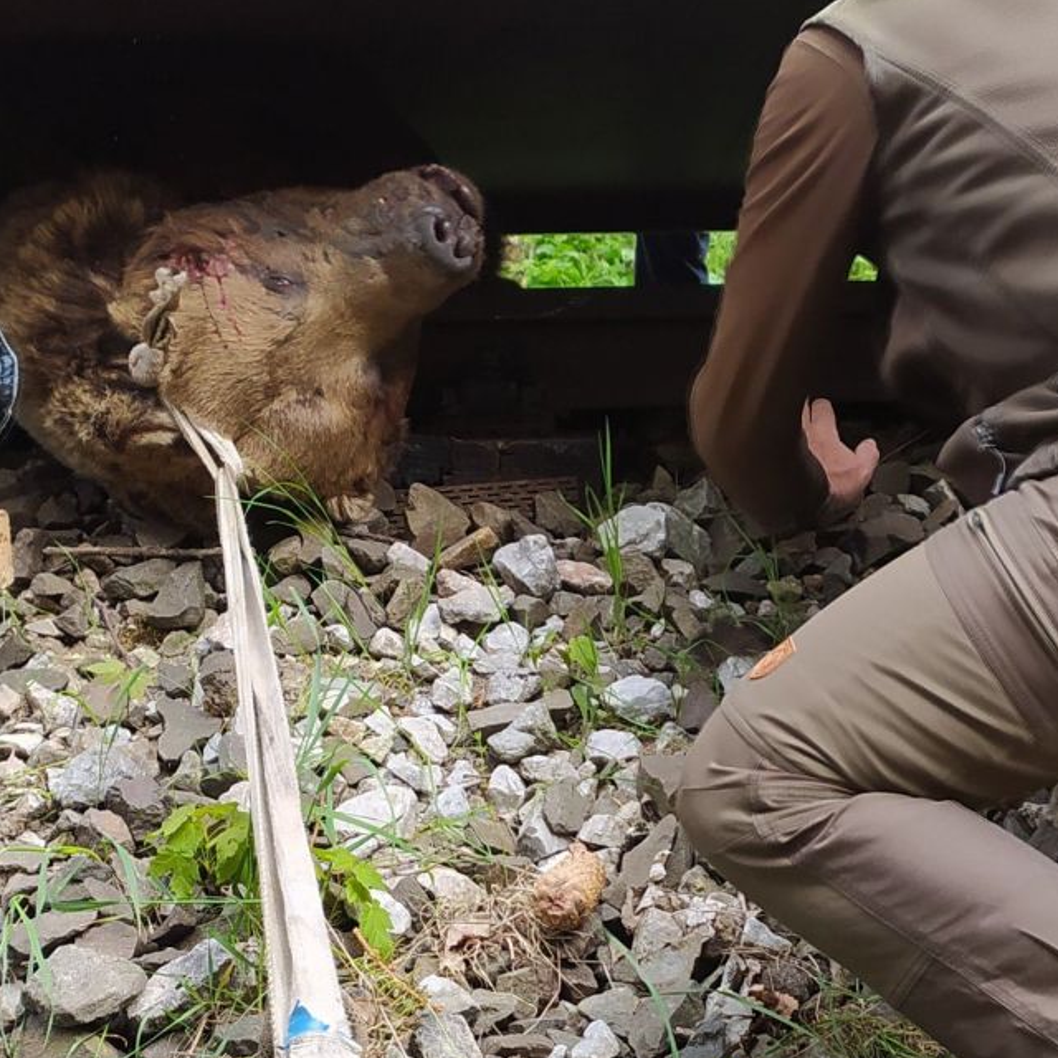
Operator: I'd like to know which is nearer the camera: the brown bear or the white webbing strap at (x=290, y=918).
Robot: the white webbing strap
